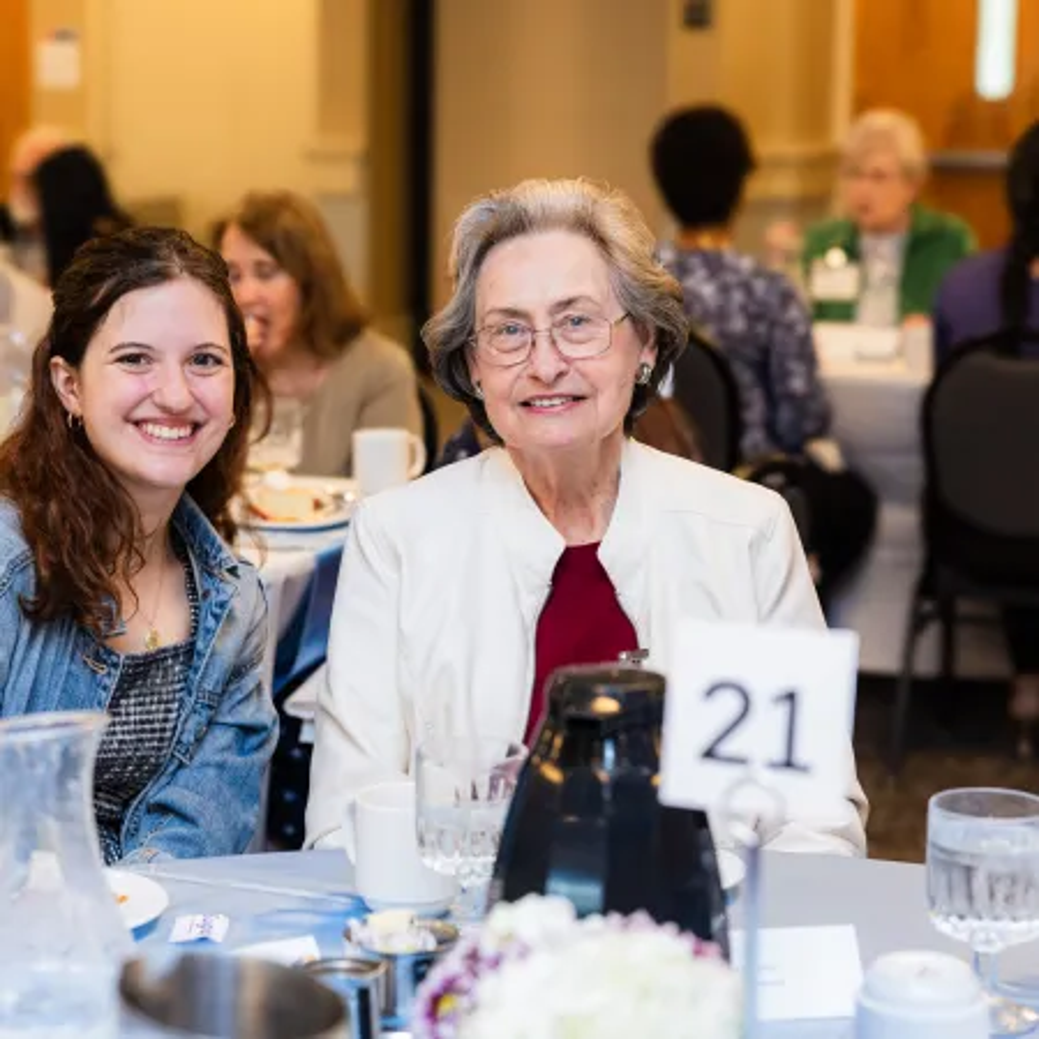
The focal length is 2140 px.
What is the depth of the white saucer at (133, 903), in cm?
189.1
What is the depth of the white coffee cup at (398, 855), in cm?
187.7
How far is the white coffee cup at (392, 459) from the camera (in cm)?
410.9
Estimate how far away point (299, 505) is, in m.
3.99
